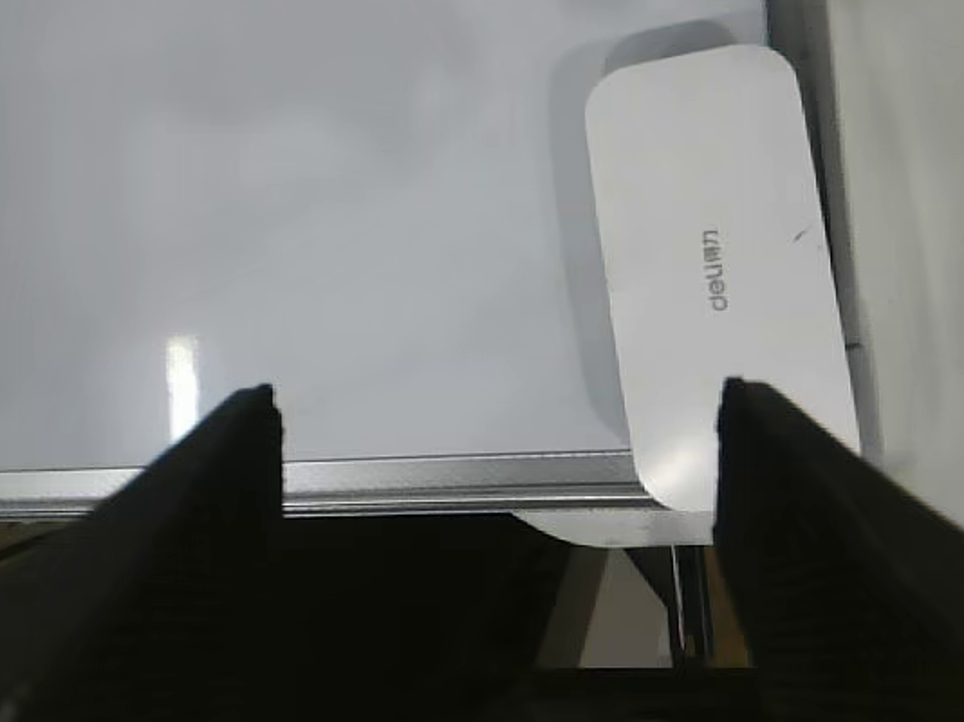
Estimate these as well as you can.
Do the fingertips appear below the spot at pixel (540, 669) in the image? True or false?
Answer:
false
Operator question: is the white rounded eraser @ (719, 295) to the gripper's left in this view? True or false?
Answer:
false
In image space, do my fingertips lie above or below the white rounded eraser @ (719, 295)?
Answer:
below
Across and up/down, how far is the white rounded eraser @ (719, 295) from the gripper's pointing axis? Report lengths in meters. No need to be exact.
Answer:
0.06 right, then 0.04 down
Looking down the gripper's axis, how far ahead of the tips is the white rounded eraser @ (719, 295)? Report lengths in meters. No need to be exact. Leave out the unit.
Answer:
0.12
